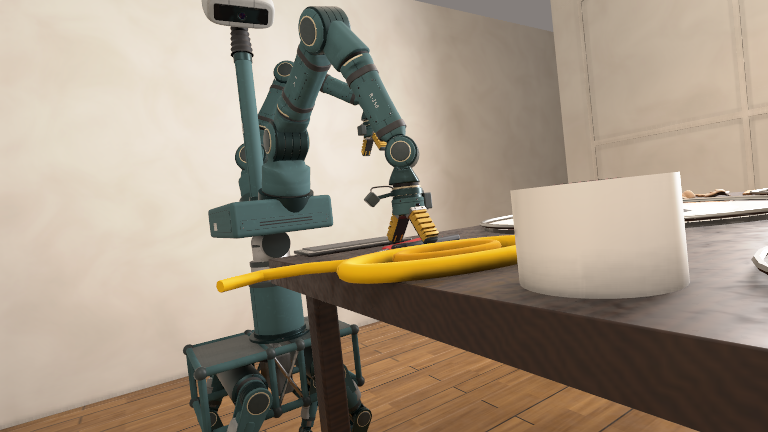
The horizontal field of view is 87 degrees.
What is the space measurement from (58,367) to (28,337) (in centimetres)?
21.0

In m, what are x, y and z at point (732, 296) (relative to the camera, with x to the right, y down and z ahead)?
(0.268, 0.062, 0.309)

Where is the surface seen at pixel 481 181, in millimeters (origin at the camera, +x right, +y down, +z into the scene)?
(913, -323, 3774)

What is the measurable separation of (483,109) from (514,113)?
0.438 metres

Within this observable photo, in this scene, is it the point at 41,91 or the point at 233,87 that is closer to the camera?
the point at 41,91

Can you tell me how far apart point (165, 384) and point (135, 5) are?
7.203 feet

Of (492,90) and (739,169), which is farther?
(492,90)

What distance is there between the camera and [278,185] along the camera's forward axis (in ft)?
3.776

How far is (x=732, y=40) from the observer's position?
8.055 ft

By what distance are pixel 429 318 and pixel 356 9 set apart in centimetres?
318.0

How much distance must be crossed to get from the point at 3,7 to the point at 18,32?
12.7cm

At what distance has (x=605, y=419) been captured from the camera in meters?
1.503

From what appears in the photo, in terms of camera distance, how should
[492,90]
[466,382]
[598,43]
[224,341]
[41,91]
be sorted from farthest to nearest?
[492,90], [598,43], [41,91], [466,382], [224,341]

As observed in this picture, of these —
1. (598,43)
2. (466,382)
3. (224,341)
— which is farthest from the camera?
(598,43)

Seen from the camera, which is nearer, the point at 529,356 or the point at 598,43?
the point at 529,356

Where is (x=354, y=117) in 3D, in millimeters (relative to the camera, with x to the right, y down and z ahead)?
(-225, -752, 3077)

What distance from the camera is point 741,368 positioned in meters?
0.224

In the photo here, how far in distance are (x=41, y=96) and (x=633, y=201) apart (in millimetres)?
2723

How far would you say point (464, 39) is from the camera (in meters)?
3.728

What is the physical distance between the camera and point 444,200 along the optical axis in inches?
138.72

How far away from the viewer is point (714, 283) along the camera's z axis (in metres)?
0.351

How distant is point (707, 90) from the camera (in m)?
2.584

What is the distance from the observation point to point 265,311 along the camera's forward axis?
4.105 ft
